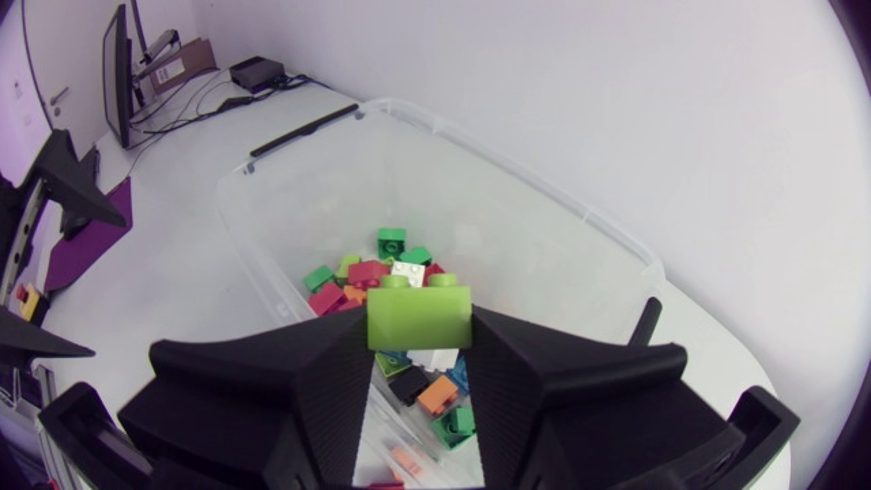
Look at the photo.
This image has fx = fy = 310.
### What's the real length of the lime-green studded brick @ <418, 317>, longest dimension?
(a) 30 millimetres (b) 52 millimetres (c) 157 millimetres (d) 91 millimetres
a

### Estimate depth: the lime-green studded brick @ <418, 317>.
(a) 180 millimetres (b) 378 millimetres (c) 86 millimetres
c

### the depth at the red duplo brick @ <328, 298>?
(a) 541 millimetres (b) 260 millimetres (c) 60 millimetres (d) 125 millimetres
b

